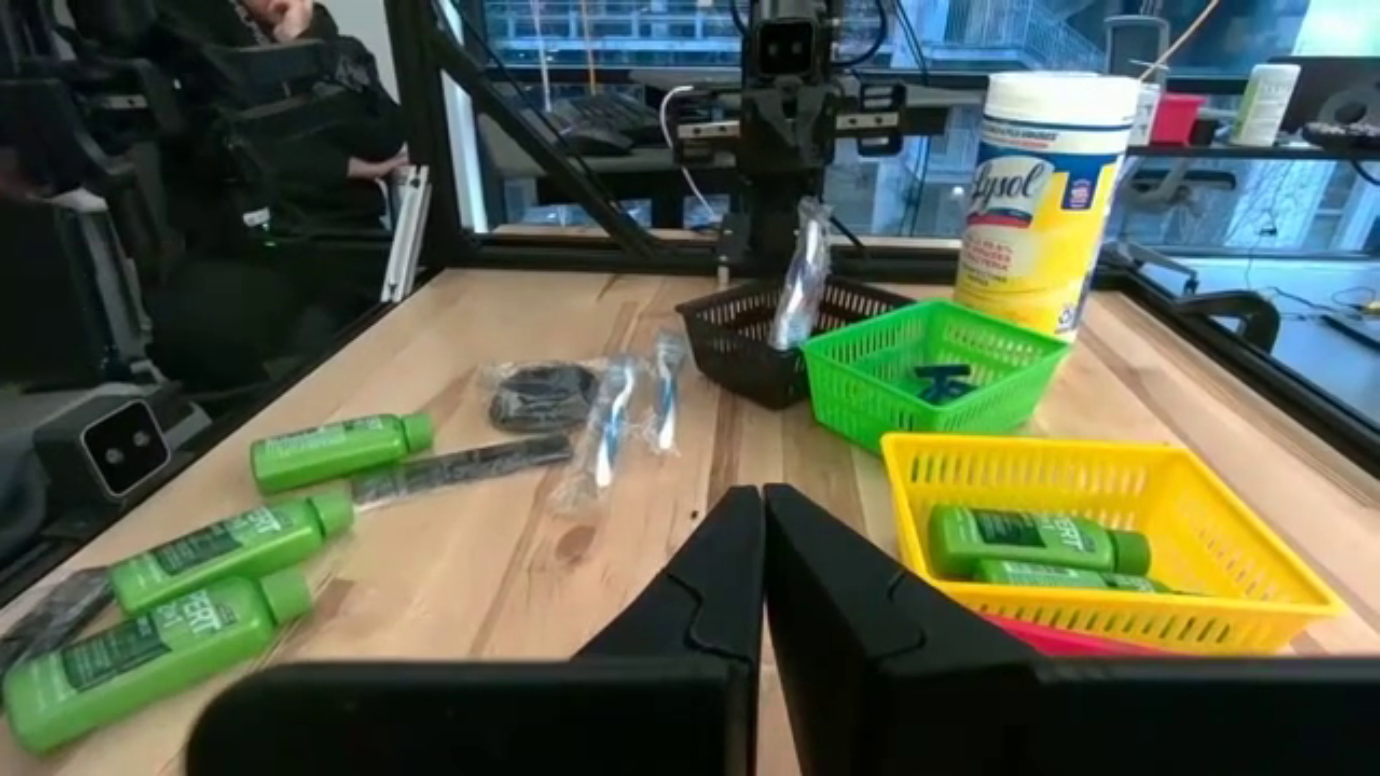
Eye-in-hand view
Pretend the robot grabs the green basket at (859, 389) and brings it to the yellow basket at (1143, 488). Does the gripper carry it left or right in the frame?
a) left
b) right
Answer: b
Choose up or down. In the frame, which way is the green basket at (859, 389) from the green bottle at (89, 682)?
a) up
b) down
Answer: a
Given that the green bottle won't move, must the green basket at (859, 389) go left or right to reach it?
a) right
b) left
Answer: b
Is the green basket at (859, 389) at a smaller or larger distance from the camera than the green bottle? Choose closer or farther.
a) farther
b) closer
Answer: a
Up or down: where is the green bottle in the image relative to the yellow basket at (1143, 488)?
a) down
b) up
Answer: a
